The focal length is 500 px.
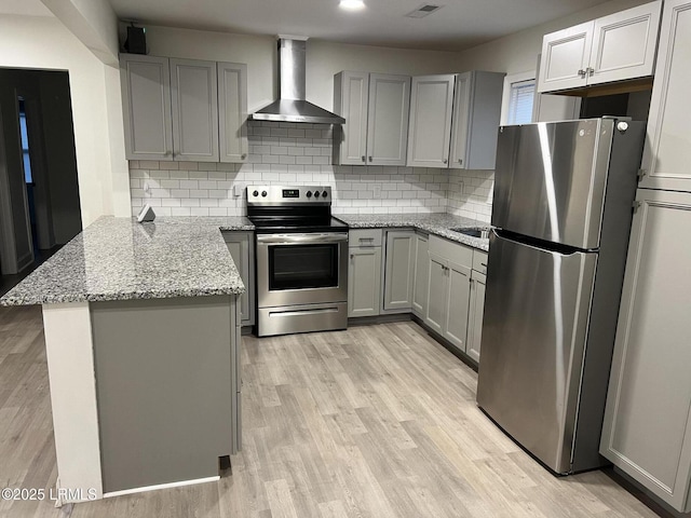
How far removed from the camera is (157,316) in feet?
6.89

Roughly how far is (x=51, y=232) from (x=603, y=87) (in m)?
6.98

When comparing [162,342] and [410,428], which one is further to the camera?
[410,428]

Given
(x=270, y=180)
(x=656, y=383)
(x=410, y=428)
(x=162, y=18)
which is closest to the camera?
(x=656, y=383)

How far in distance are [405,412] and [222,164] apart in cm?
267

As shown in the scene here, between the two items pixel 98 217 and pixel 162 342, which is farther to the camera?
pixel 98 217

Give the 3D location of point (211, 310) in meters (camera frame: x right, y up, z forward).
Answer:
(-0.58, -0.22, 2.16)

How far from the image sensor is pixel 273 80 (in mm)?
4379

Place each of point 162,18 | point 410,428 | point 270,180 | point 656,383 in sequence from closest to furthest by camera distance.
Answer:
point 656,383 → point 410,428 → point 162,18 → point 270,180

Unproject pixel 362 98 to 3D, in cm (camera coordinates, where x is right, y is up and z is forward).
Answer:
(15, 140, 435)

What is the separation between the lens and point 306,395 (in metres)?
3.15

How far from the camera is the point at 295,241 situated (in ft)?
13.3

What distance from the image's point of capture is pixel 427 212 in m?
5.10

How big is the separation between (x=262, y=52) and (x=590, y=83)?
2845 mm

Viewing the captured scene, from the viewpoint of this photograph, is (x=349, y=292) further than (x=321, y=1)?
Yes

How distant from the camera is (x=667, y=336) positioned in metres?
2.07

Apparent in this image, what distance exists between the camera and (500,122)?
4.20 metres

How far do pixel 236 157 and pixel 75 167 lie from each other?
4.16m

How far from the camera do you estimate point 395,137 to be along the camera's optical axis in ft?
14.7

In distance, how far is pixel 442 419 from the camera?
292 centimetres

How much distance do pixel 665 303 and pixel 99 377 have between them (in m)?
2.39

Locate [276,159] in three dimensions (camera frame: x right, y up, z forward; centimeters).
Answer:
(-62, 91, 452)

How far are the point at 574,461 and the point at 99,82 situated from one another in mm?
4257
